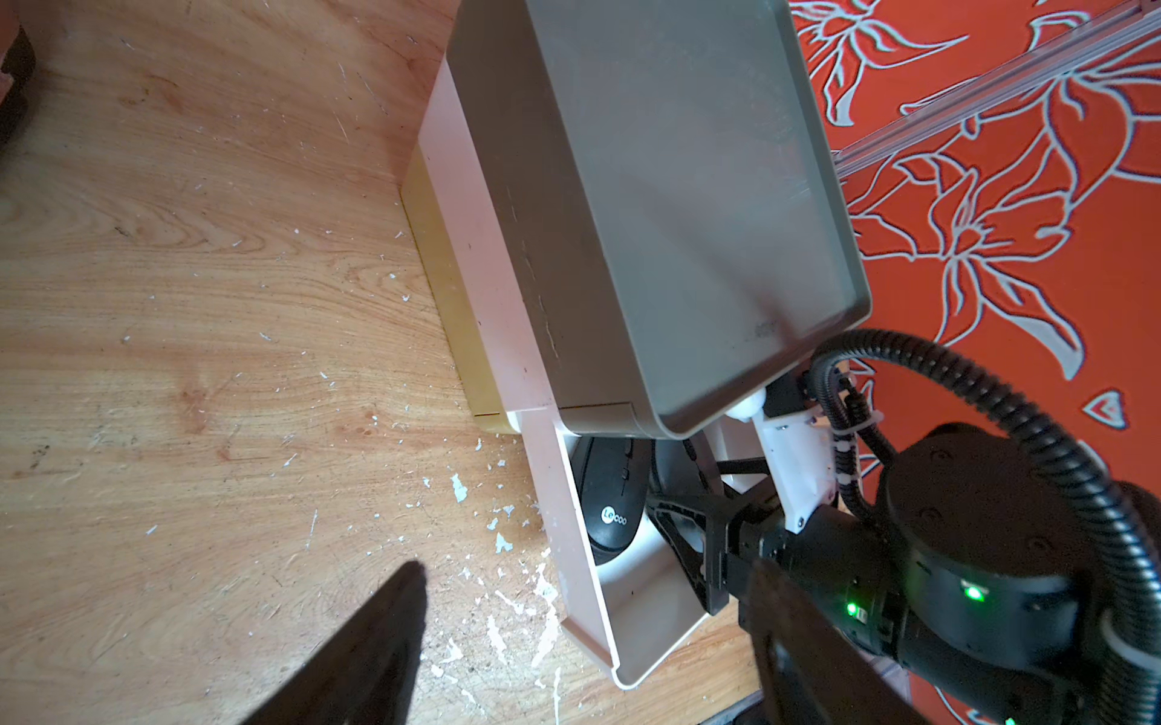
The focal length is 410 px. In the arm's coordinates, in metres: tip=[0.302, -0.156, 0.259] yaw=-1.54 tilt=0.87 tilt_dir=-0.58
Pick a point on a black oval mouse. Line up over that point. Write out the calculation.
Black oval mouse: at (610, 461)
Spot straight below the gripper: (397, 489)
Gap right in the image ≈ 0.112 m
Gap up in the image ≈ 0.020 m
Image right, in the arm's axes = (cos(yaw), sin(yaw)) = (cos(-1.54), sin(-1.54)) = (0.031, -1.000)
Image up, in the arm's axes = (-sin(yaw), cos(yaw)) = (1.000, 0.031)
Move = gap right × image right + gap up × image up = 0.112 × (0.031, -1.000) + 0.020 × (1.000, 0.031) = (0.023, -0.111) m
Goal = tip + move = (0.302, -0.156) + (0.023, -0.111) = (0.325, -0.267) m
Length of the move = √(0.023² + (-0.111)²) = 0.113 m
Lined up to begin with (within 0.02 m)? 0.113 ≥ 0.02, so no
